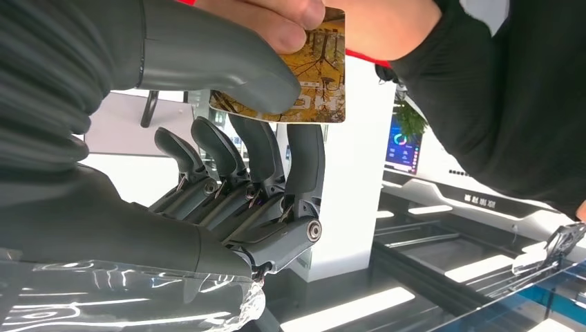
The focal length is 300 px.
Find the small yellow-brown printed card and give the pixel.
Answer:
(314, 77)

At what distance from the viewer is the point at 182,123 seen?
2.786ft

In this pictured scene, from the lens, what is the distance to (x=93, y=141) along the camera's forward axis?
2.312ft
